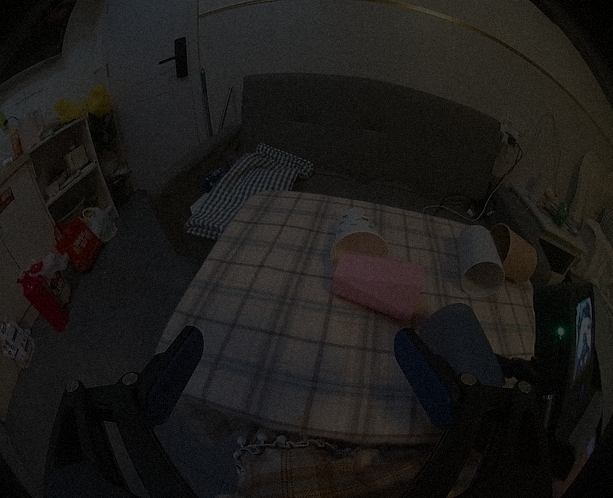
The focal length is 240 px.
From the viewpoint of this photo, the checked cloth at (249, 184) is 77.7 centimeters away.
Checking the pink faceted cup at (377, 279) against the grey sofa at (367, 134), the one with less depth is the pink faceted cup.
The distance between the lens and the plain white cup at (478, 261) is 24.5 centimeters.
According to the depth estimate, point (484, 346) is 14.4 centimeters from the camera.
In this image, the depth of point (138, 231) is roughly 119.4 centimeters.
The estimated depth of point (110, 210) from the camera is 125.2 centimeters.
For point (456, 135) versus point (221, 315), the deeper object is point (456, 135).
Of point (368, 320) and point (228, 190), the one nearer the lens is point (368, 320).
